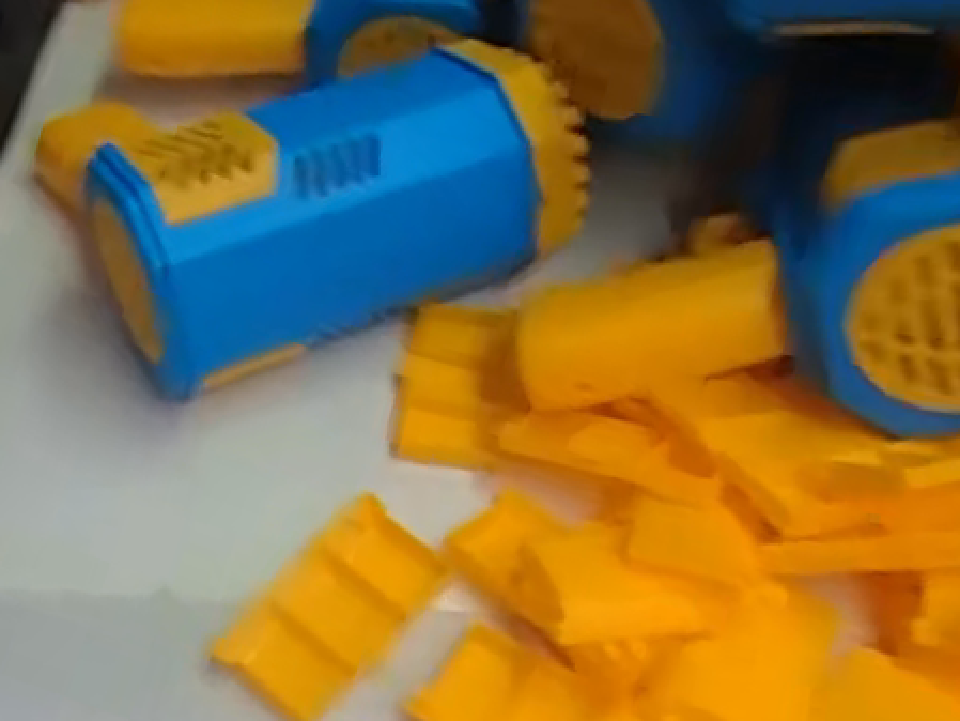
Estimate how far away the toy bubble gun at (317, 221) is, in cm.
41.2
